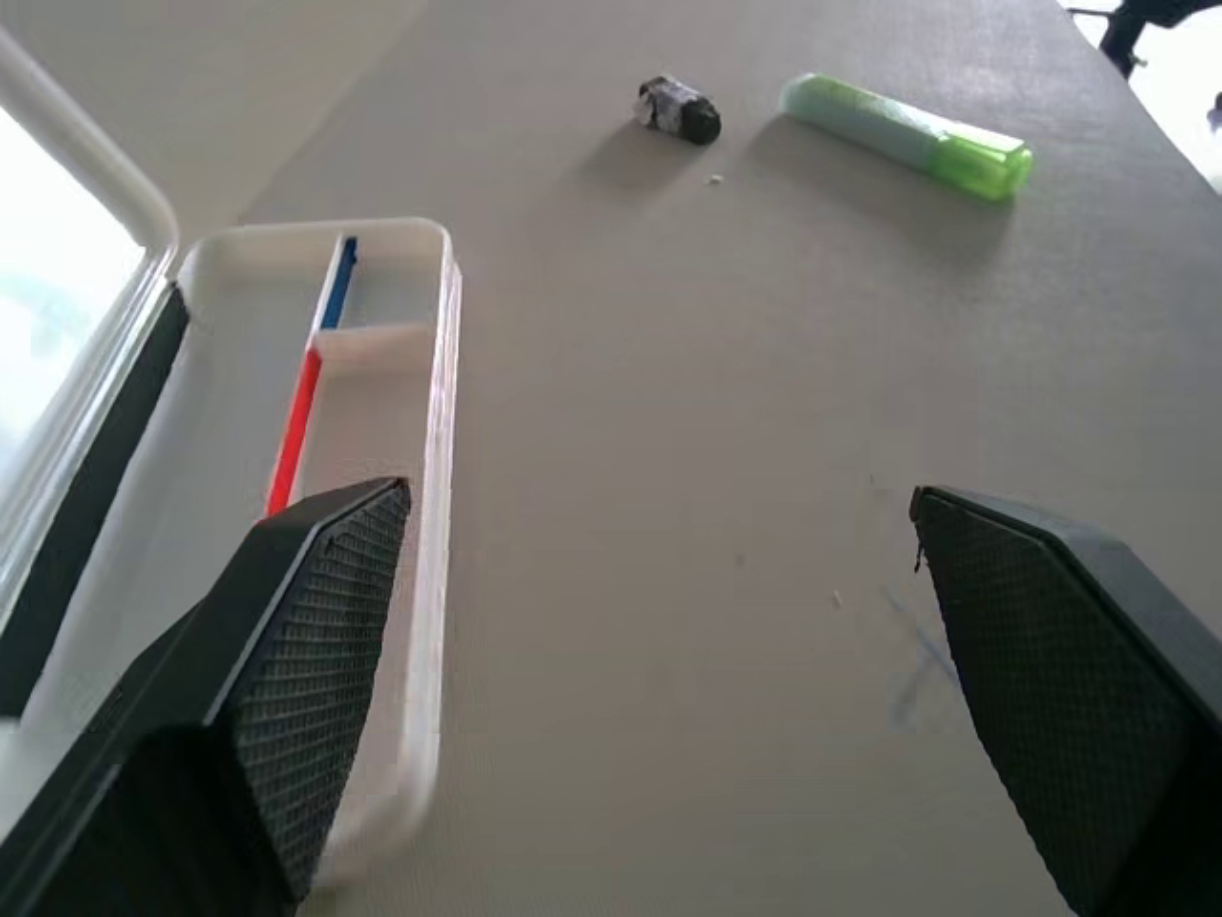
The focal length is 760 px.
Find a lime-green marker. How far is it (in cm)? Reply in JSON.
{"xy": [986, 163], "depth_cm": 30.5}
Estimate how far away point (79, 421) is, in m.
0.191
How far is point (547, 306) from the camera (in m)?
0.263
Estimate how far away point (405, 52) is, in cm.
41.1
